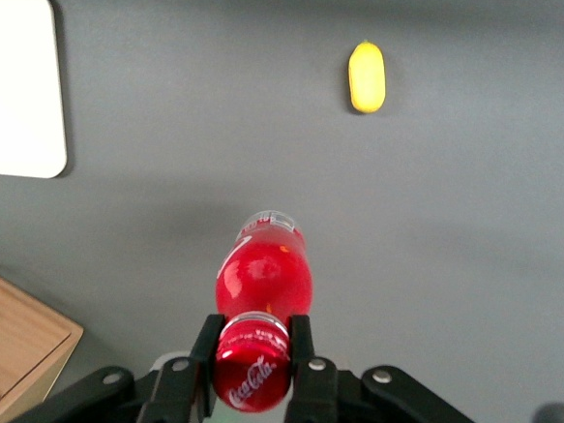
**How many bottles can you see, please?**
There is one bottle in view.

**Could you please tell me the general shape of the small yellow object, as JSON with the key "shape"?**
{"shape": "oval"}

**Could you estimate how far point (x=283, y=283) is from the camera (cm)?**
About 16.9 centimeters from the camera.

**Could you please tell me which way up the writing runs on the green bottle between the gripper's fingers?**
The bottle between the gripper's fingers is actually red, not green, and its white writing slants upward to the right.

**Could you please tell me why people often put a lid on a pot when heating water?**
A lid keeps the heat in, so the water boils sooner.

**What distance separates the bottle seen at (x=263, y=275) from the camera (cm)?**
16.9 centimeters or so.

